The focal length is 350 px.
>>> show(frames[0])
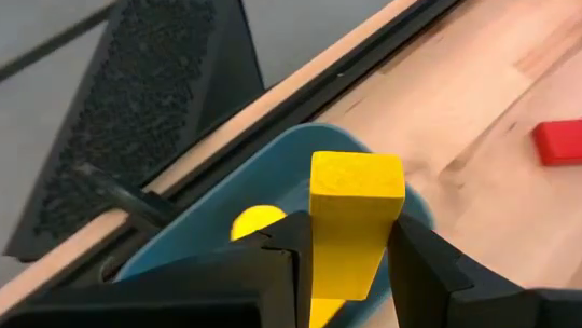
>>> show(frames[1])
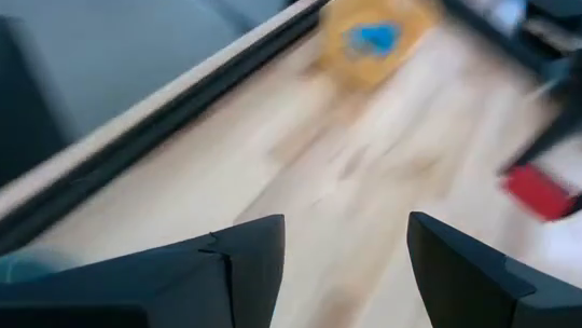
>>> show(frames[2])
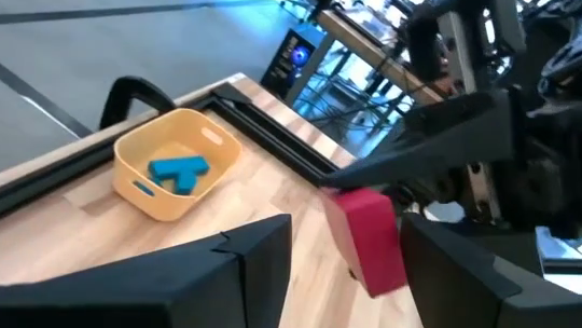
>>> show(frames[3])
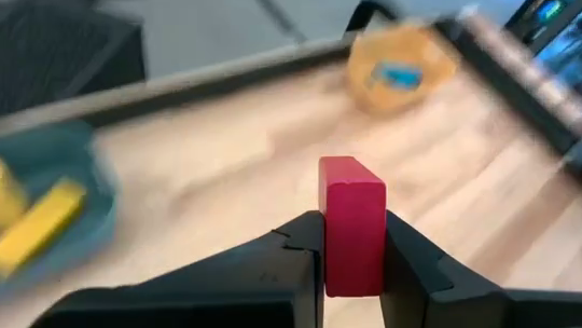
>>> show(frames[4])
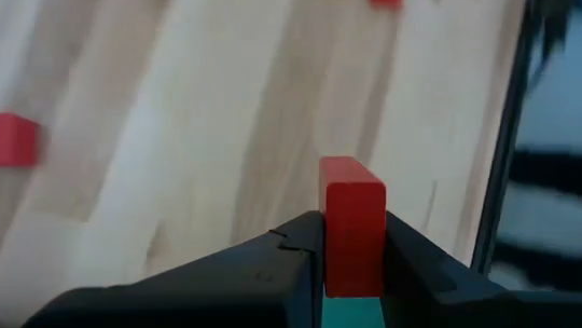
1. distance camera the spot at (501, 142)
34.3 centimetres.
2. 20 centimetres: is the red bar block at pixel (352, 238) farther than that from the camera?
No.
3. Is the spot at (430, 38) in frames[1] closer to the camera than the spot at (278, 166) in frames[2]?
Yes.
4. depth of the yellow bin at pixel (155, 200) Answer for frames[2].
38.8 centimetres.
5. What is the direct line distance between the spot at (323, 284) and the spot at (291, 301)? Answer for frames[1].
3.2 centimetres.
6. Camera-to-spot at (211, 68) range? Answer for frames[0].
64.0 centimetres.
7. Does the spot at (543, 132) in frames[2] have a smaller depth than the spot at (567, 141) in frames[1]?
Yes.
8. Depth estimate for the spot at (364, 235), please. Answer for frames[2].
11.2 centimetres.
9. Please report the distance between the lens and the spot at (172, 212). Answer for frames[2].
40.0 centimetres.
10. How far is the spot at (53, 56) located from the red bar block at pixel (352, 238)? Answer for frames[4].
26.9 centimetres.
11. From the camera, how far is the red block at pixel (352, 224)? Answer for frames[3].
8.6 centimetres.
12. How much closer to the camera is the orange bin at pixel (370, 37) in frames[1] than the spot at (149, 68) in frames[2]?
166.4 centimetres.
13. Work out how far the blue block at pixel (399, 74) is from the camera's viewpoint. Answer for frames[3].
50.5 centimetres.
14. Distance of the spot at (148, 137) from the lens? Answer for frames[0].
58.9 centimetres.
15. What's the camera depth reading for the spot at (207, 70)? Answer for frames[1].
35.3 centimetres.
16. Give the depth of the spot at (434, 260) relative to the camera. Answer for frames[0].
7.0 centimetres.
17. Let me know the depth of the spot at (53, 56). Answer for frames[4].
25.8 centimetres.
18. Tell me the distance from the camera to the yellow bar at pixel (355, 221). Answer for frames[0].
9.5 centimetres.
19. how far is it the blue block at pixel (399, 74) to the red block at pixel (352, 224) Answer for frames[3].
46.6 centimetres.
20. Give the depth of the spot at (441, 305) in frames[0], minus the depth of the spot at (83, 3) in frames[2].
-217.6 centimetres.
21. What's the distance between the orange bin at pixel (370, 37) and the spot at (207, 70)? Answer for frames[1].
20.9 centimetres.
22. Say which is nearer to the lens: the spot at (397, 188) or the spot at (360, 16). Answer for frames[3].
The spot at (397, 188).
